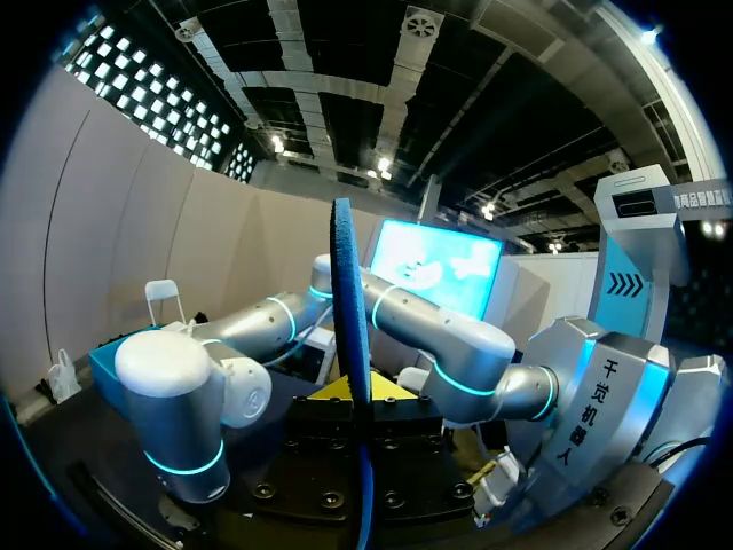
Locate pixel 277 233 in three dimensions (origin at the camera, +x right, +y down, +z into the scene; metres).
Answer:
(-0.951, -0.517, 2.502)

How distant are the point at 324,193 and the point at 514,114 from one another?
640.1cm

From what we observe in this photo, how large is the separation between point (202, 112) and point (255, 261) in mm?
5442

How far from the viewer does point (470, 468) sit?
4.857ft

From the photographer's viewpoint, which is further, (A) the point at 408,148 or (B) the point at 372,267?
(A) the point at 408,148

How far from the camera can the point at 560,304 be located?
7.348 ft

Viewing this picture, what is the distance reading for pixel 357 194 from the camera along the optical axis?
7.950 m

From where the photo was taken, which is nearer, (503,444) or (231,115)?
(503,444)

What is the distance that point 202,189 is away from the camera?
200.8 cm

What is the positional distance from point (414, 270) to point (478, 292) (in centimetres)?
55.4

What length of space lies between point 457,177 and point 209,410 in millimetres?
7314

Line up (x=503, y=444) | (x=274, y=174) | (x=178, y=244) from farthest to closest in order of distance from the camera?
(x=274, y=174) > (x=178, y=244) > (x=503, y=444)

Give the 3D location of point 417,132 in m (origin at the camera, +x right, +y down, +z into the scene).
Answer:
(1.299, -3.643, 5.065)

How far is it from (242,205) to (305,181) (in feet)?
20.165

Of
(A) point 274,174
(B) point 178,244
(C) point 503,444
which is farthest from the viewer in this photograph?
(A) point 274,174

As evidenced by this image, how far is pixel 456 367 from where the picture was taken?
0.341 metres

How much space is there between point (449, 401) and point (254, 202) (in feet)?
9.275

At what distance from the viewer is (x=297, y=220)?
2.488 metres

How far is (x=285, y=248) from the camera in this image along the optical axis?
8.174 ft

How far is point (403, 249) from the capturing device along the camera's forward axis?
200.5cm

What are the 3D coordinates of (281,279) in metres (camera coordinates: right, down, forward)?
(-0.892, -0.015, 2.487)

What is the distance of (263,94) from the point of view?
175.85 inches
